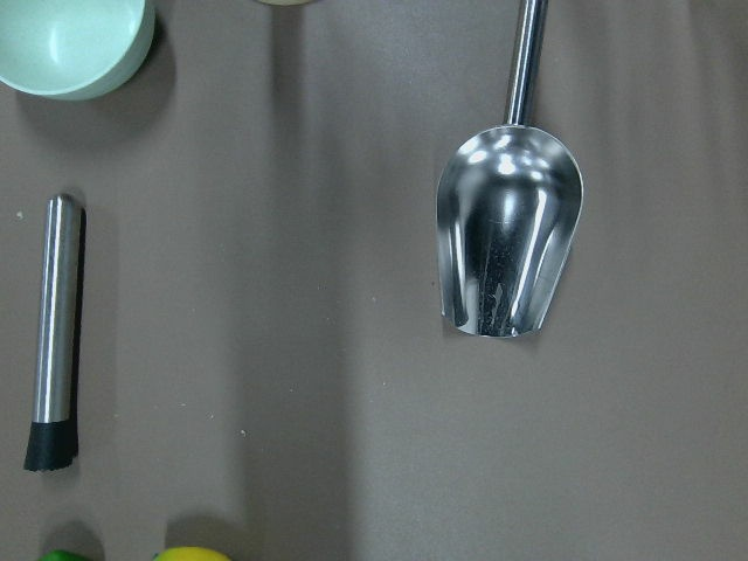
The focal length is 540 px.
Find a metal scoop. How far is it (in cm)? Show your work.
Position in the image: (510, 186)
Edge pixels: (445, 168), (577, 168)
Apparent size = 577 - 445 = 132 px
Real size ≈ 8.5 cm
Distance from the camera = focal length × real size / apparent size = 540 × 8.5 / 132 = 34.8 cm
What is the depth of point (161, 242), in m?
0.420
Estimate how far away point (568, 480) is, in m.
0.385
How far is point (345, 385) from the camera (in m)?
0.403
